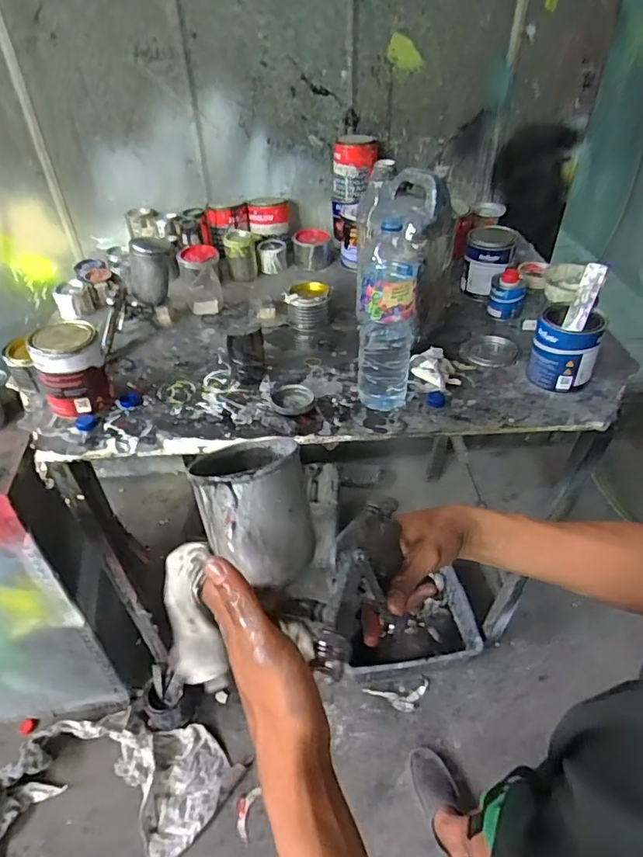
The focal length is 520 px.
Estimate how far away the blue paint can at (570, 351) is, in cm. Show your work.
Endpoints: (566, 305), (545, 390)
Actual span ≈ 15.7 cm
Apparent span = √((566 - 545)² + (390 - 305)²) = 88 px
Distance from the camera = focal length · actual span / apparent span = 520 · 15.7 / 88 = 92.8 cm
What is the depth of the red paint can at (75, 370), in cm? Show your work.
Endpoints: (56, 321), (85, 414)
Actual span ≈ 16.8 cm
Apparent span = √((85 - 56)² + (414 - 321)²) = 97 px
Distance from the camera = focal length · actual span / apparent span = 520 · 16.8 / 97 = 90.1 cm
